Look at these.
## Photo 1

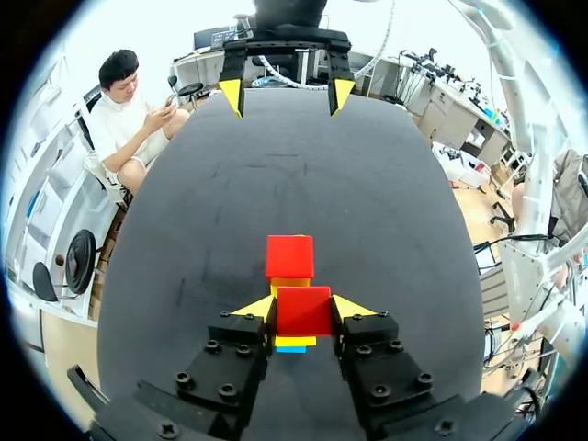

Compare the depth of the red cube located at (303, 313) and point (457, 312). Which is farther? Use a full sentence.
Of the red cube located at (303, 313) and point (457, 312), the one sitting further away is point (457, 312).
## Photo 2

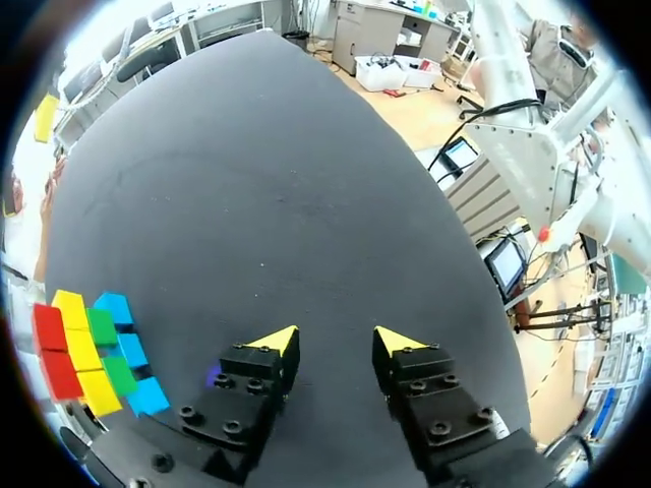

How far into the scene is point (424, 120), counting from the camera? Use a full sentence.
The depth of point (424, 120) is 1.327 m.
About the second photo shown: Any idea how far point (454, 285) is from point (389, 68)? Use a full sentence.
Between point (454, 285) and point (389, 68), the distance is 1.801 m.
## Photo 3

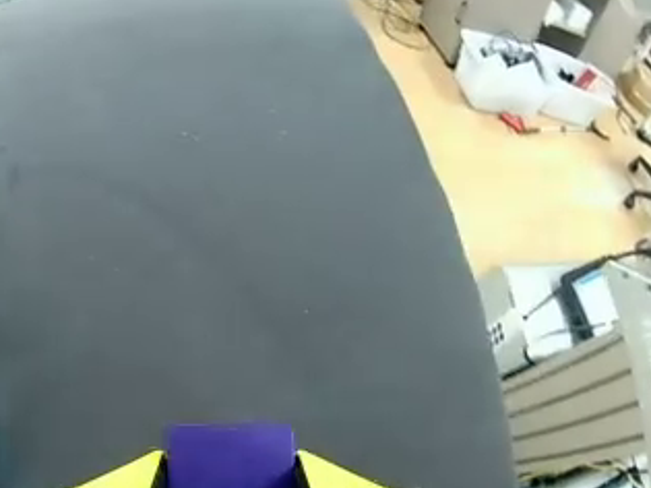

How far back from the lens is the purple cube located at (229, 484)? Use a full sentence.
From the look of it, the purple cube located at (229, 484) is 0.085 m from the camera.
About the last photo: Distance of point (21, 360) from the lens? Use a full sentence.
The distance between the lens and point (21, 360) is 0.213 m.
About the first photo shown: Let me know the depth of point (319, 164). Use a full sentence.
Measured from the camera, point (319, 164) is 0.339 m away.
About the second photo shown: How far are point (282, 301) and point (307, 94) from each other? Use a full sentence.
Measured point to point, point (282, 301) and point (307, 94) are 0.248 m apart.
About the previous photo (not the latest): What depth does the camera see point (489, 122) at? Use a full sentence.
From the lens, point (489, 122) is about 0.287 m away.
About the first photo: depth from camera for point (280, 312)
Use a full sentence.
Point (280, 312) lies at roughly 0.101 m from the camera.
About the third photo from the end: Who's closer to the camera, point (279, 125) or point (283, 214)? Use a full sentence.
Of the two, point (279, 125) and point (283, 214), the one nearest the camera is point (283, 214).
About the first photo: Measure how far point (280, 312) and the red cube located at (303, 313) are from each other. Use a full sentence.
Going straight from point (280, 312) to the red cube located at (303, 313) covers 0.013 m.
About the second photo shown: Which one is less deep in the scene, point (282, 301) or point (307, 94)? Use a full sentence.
Of point (282, 301) and point (307, 94), the shallower in depth is point (282, 301).
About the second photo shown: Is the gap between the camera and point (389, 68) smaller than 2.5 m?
Yes
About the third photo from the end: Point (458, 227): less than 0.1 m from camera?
No
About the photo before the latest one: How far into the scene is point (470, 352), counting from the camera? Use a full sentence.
The distance from the camera to point (470, 352) is 0.152 m.
